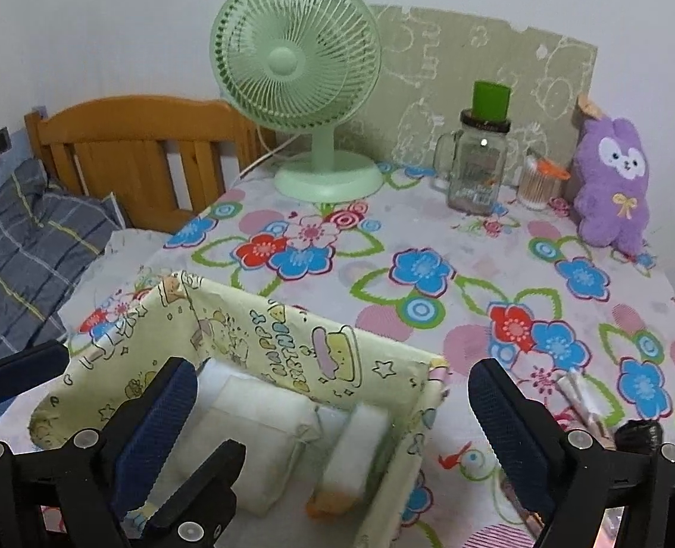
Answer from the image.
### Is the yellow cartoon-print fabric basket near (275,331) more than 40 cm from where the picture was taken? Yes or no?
No

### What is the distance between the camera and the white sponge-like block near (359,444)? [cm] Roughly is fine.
17 cm

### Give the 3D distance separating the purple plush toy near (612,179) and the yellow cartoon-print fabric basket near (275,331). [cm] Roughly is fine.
51 cm

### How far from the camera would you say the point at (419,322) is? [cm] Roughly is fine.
35 cm

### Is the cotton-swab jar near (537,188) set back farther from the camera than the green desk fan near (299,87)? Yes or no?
Yes

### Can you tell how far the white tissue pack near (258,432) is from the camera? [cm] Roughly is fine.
22 cm

